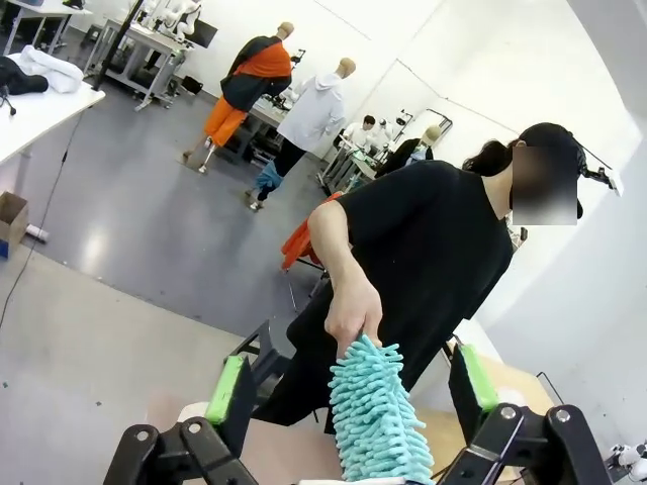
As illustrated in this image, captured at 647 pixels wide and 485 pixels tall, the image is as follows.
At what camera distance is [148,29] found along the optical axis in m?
3.307

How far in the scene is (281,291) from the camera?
8.649 ft

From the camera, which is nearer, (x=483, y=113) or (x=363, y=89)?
(x=483, y=113)

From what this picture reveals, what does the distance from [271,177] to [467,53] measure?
16.261 ft

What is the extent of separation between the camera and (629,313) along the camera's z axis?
255.5 centimetres

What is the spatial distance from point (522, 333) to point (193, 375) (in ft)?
6.939

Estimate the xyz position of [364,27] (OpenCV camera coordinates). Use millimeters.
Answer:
(661, -3623, 5256)

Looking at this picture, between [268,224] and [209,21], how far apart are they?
11.961 feet

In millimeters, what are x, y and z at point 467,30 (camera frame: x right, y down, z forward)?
(2613, -3960, 5502)

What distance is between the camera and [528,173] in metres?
0.716

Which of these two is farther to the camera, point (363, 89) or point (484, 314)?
point (363, 89)

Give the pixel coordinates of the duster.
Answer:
[374, 419]

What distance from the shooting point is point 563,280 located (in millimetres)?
2030

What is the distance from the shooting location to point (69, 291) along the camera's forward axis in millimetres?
1492

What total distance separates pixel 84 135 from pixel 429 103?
18.869 feet

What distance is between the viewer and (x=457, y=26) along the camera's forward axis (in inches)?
214.33

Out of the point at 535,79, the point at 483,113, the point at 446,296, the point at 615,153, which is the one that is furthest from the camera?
the point at 483,113

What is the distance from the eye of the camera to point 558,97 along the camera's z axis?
149.45 inches
